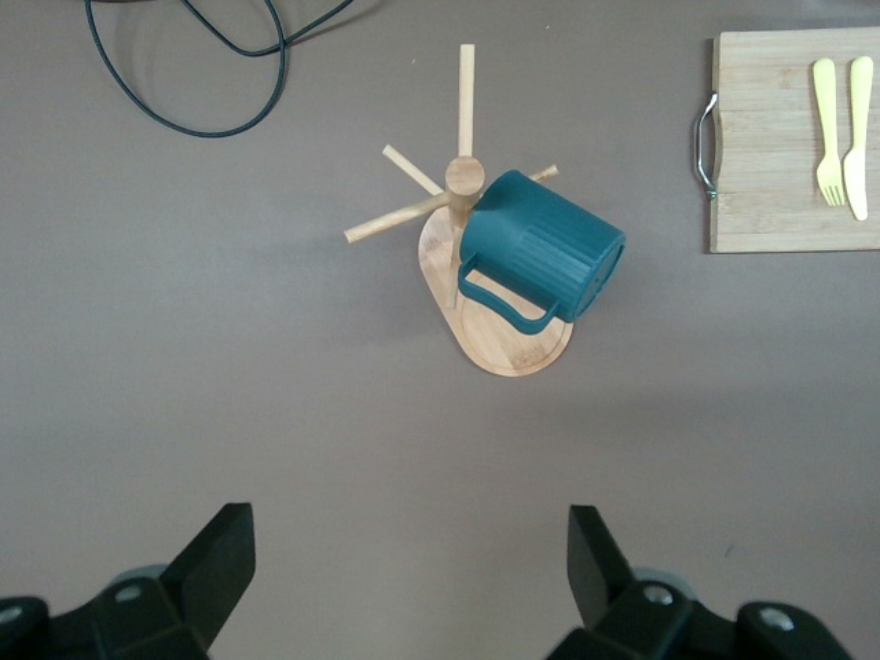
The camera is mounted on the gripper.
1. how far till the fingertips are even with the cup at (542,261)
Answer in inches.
About 8.0 in along the axis.
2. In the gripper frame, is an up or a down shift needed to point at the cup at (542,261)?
It's up in the gripper's frame.
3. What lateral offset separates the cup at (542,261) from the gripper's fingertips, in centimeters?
Should be 7.6 cm to the right.
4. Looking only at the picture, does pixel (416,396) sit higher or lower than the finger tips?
Pixel (416,396) is higher in the picture.
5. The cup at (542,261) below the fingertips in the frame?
No.
